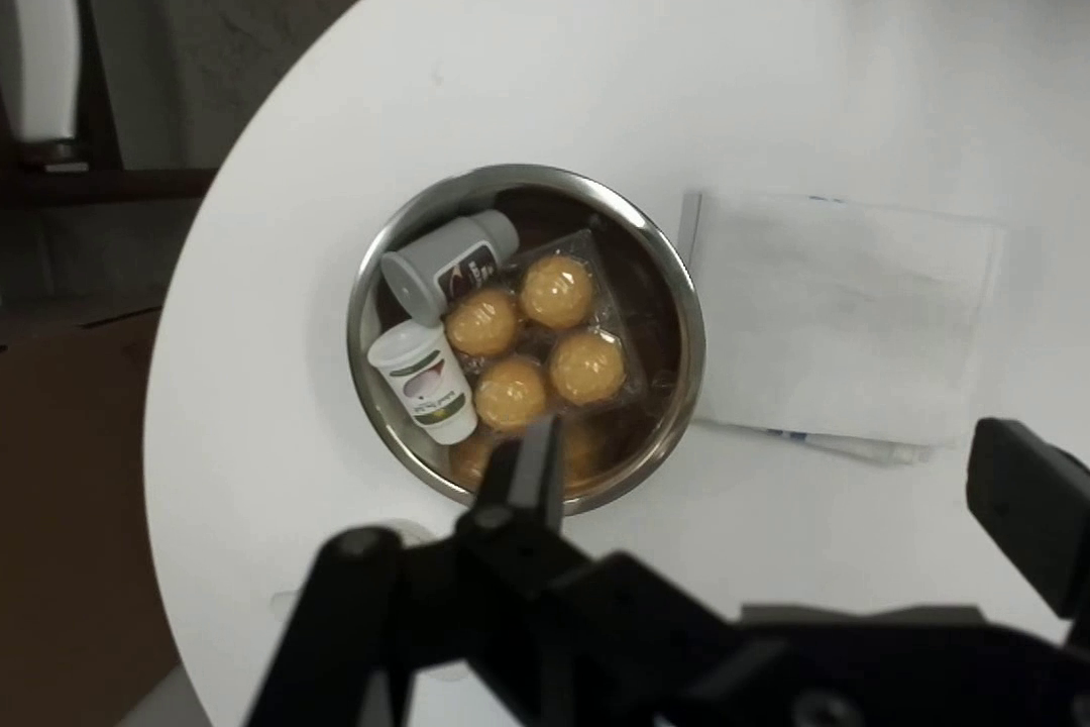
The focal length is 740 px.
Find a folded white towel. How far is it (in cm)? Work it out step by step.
Position in the image: (844, 313)
Opposite edges: (819, 445), (851, 204)
Apparent size = sqrt((851 - 819)^2 + (445 - 204)^2) = 243 px
Actual size ≈ 14.9 cm
Distance from the camera = focal length * actual size / apparent size = 740 * 14.9 / 243 = 45.4 cm
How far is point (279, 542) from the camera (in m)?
0.562
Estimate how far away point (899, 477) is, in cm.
48.0
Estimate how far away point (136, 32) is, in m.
1.365
